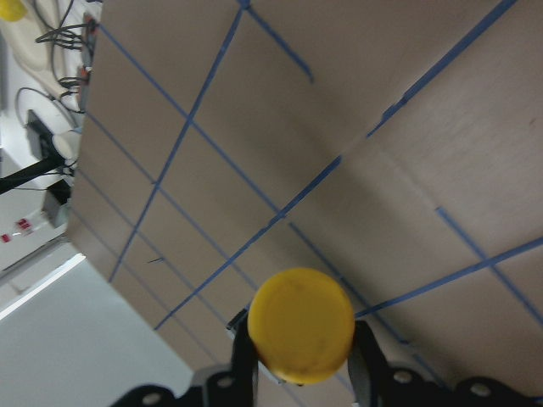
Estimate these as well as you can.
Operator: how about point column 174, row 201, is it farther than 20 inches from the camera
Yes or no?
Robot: Yes
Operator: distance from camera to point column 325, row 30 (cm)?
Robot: I'd estimate 48.3 centimeters.
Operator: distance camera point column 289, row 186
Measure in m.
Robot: Point column 289, row 186 sits about 0.665 meters away.
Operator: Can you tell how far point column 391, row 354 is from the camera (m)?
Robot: 0.760 meters or so.
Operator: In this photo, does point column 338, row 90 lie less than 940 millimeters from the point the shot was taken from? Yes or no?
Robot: Yes
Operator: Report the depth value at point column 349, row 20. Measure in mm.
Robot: Estimated at 461 millimeters.
